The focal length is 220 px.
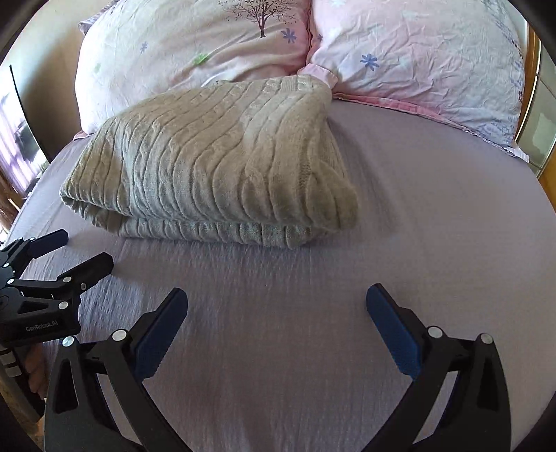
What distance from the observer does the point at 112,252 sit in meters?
0.13

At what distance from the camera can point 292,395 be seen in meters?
0.08

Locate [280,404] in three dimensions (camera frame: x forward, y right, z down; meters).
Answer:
(0.076, 0.001, 0.084)

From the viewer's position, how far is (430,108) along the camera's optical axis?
0.23 meters

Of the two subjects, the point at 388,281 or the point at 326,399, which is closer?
the point at 326,399

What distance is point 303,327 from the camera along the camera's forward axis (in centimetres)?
9.9

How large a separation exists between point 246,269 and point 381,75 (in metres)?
0.29

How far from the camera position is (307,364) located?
0.287 feet

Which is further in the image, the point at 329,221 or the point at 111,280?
the point at 111,280

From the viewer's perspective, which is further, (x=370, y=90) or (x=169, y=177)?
(x=370, y=90)

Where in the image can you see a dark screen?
[22,132]

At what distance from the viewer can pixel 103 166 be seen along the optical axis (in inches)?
4.41

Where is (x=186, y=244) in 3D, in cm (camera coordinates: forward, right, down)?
(13.3, -6.1, 1.2)

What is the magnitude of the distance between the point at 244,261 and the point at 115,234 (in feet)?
0.38

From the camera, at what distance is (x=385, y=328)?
0.265ft

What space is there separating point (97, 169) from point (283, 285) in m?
0.15

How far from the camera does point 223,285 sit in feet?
0.38

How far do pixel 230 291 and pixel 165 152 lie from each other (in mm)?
82
